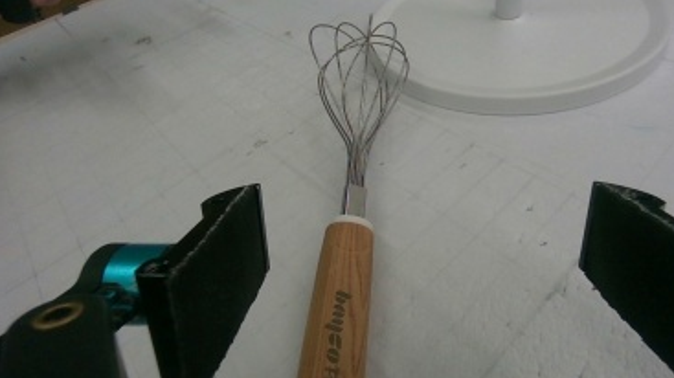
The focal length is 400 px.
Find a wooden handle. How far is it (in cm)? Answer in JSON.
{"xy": [331, 369], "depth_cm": 13.2}
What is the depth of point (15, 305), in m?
0.20
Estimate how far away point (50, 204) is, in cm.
24.4
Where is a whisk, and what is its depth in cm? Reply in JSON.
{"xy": [364, 63], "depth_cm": 29.6}
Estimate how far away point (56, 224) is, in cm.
23.1
